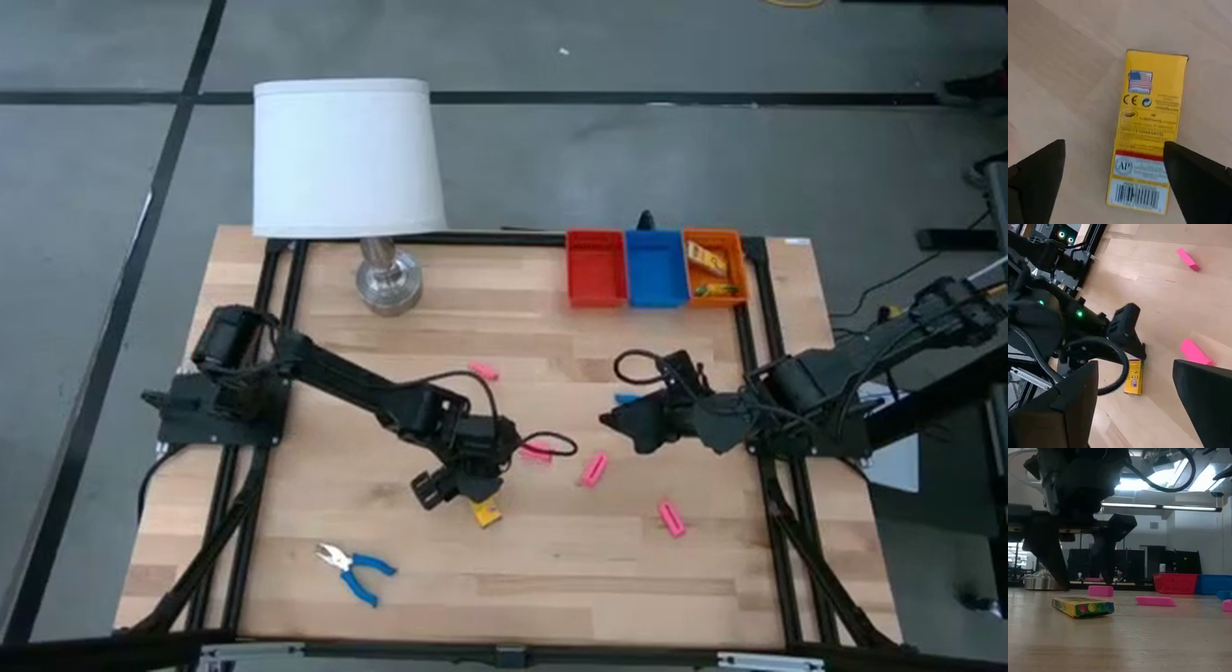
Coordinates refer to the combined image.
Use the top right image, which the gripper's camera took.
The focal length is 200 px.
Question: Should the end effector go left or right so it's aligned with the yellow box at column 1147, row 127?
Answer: The answer is right.

